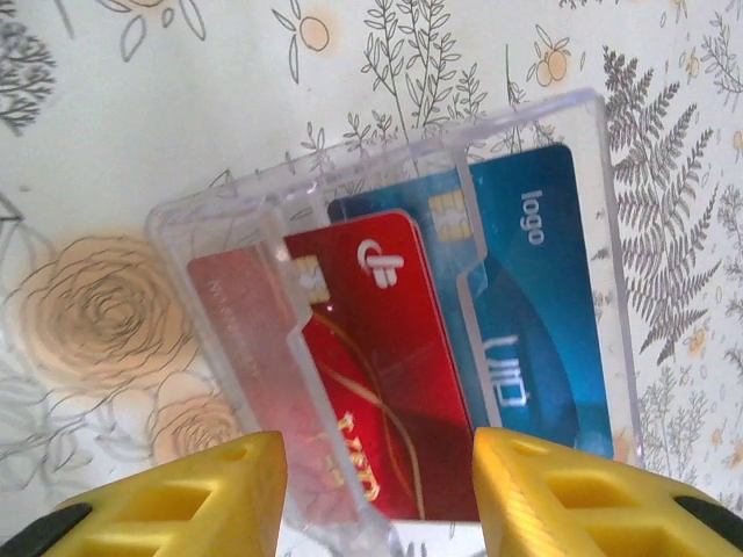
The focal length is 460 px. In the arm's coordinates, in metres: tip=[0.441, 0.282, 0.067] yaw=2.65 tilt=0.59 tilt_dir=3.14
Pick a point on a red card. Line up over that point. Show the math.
Red card: pixel (380, 353)
Spot straight below the gripper: (343, 418)
Error right in the image ≈ 0.005 m
Error up in the image ≈ 0.018 m
Image right, in the arm's axes = (cos(yaw), sin(yaw)) = (cos(2.65), sin(2.65)) = (-0.882, 0.472)
Image up, in the arm's axes = (-sin(yaw), cos(yaw)) = (-0.472, -0.882)
Move = error right × image right + error up × image up = 0.005 × (-0.882, 0.472) + 0.018 × (-0.472, -0.882) = (-0.013, -0.014) m
Target = tip + move = (0.441, 0.282) + (-0.013, -0.014) = (0.428, 0.268) m
Distance to move = √((-0.013)² + (-0.014)²) = 0.019 m
Lined up before the move (within 0.02 m)? 0.019 < 0.02, so yes
